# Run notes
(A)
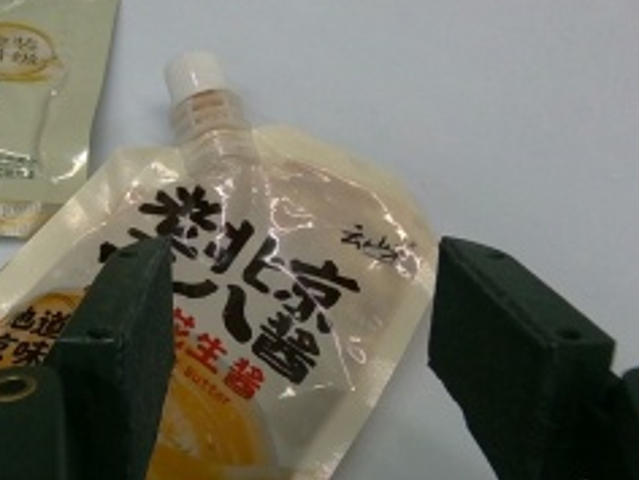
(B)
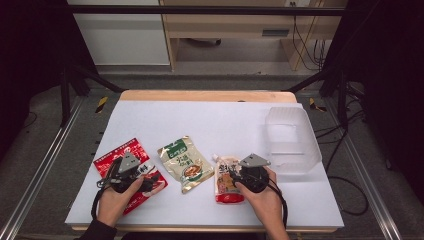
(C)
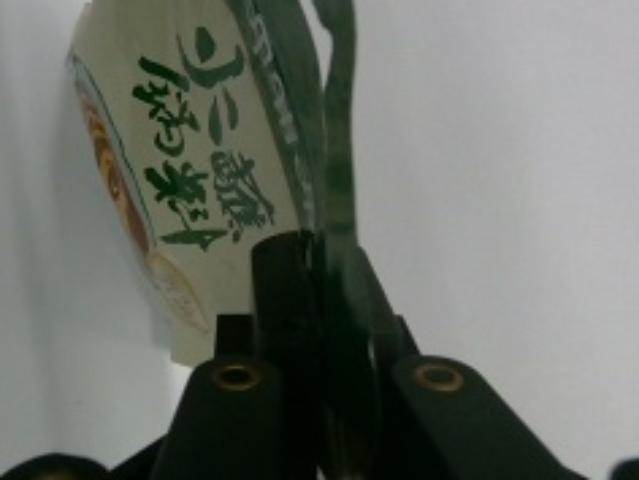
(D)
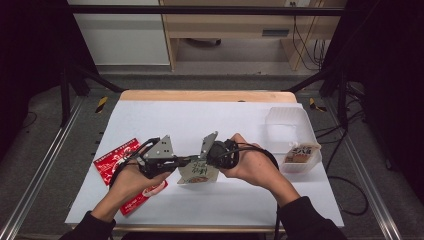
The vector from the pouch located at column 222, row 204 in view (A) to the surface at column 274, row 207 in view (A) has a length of 14 millimetres.
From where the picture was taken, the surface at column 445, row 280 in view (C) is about 255 millimetres away.
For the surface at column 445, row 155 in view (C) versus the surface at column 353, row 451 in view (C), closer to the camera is the surface at column 353, row 451 in view (C).
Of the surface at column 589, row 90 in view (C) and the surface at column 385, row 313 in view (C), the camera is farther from the surface at column 589, row 90 in view (C).
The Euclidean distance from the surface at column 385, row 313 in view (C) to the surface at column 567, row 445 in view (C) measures 220 millimetres.
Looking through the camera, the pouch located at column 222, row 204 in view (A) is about 156 millimetres away.
